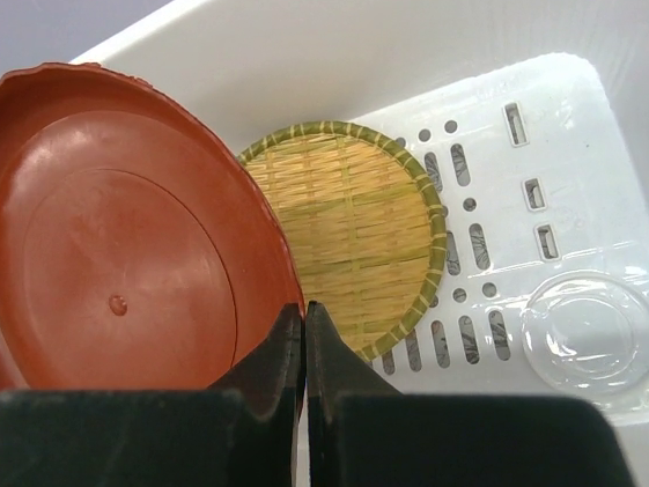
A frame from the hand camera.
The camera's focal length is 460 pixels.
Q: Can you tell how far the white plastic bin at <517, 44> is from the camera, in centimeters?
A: Roughly 28.4 centimeters from the viewpoint.
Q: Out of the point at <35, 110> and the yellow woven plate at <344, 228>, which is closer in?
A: The point at <35, 110>, I think.
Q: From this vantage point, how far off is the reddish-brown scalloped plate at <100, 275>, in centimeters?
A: Looks like 17.3 centimeters.
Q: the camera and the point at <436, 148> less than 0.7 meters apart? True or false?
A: True
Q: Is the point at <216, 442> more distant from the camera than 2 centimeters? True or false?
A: True
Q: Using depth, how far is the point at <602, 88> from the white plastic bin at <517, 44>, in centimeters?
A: Somewhere around 5.7 centimeters.
